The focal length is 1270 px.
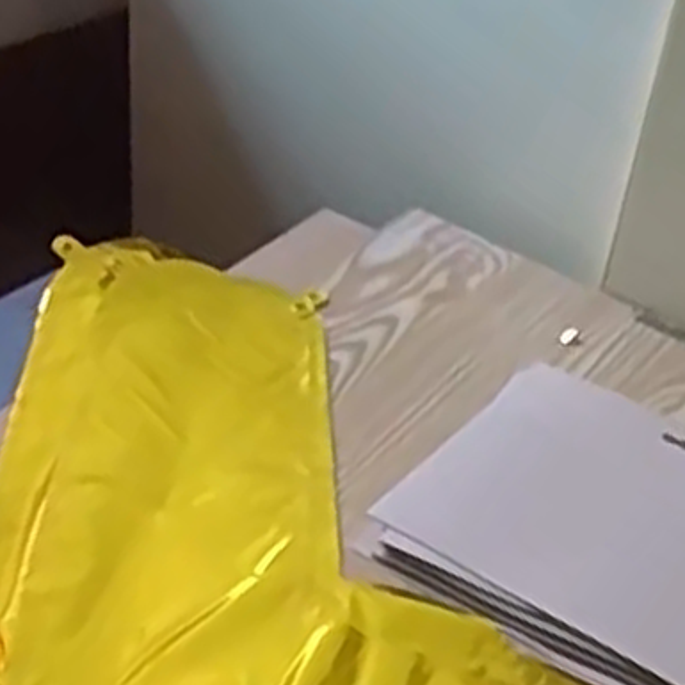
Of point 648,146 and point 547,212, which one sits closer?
point 648,146

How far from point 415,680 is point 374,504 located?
10.3cm

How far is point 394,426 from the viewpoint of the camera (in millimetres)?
681

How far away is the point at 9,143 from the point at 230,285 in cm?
41.8

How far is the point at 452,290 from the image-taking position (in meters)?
0.799

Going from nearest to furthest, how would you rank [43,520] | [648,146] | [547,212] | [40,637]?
1. [40,637]
2. [43,520]
3. [648,146]
4. [547,212]

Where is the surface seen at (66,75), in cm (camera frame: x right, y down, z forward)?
(-24.1, -23.2, 112.0)

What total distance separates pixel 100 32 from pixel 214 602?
0.699 metres

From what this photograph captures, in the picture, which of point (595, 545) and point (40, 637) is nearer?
point (40, 637)

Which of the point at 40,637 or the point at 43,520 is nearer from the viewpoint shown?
the point at 40,637

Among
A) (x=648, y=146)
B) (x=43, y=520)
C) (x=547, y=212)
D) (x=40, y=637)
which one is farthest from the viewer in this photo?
(x=547, y=212)

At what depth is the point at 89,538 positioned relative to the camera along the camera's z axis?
584 mm

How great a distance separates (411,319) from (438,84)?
0.608m

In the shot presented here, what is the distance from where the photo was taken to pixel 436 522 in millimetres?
613

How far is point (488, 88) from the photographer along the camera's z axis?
4.390 feet

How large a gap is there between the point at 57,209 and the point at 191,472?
577 millimetres

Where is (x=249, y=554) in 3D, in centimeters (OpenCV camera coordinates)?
(-4.3, 9.9, 58.9)

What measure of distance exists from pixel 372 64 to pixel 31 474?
0.774 m

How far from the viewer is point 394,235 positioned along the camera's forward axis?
2.763 feet

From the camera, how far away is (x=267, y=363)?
715 millimetres

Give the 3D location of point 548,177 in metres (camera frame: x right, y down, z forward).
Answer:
(0.222, -0.177, 1.401)

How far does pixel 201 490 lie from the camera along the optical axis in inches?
24.57

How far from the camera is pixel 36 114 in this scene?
3.639 feet
